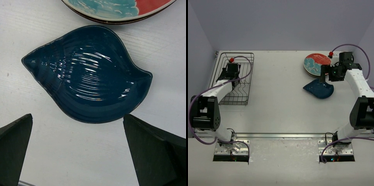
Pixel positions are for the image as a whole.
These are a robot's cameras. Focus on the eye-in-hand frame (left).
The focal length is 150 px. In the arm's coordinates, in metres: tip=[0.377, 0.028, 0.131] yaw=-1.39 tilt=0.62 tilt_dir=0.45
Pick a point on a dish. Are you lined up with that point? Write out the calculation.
Dish: pixel (88, 73)
Spot straight below the gripper: (90, 91)
Offset right in the image ≈ -0.004 m
Offset up in the image ≈ 0.030 m
Image right, in the arm's axes = (cos(yaw), sin(yaw)) = (cos(-1.39), sin(-1.39)) = (0.180, -0.984)
Image up, in the arm's axes = (-sin(yaw), cos(yaw)) = (0.984, 0.180)
Move = offset right × image right + offset up × image up = -0.004 × (0.180, -0.984) + 0.030 × (0.984, 0.180) = (0.029, 0.009) m
New position = tip + move = (0.377, 0.028) + (0.029, 0.009) = (0.406, 0.037) m
Length of the move = √(0.029² + 0.009²) = 0.030 m
Lined up (within 0.02 m)? 0.030 ≥ 0.02, so no
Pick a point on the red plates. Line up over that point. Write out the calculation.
Red plates: pixel (119, 9)
Spot straight below the gripper: (90, 91)
Offset right in the image ≈ 0.040 m
Offset up in the image ≈ 0.117 m
Image right, in the arm's axes = (cos(yaw), sin(yaw)) = (cos(-1.39), sin(-1.39)) = (0.180, -0.984)
Image up, in the arm's axes = (-sin(yaw), cos(yaw)) = (0.984, 0.180)
Move = offset right × image right + offset up × image up = 0.040 × (0.180, -0.984) + 0.117 × (0.984, 0.180) = (0.122, -0.018) m
New position = tip + move = (0.377, 0.028) + (0.122, -0.018) = (0.499, 0.010) m
Length of the move = √(0.122² + (-0.018)²) = 0.123 m
Already lined up (within 0.02 m)? 0.123 ≥ 0.02, so no
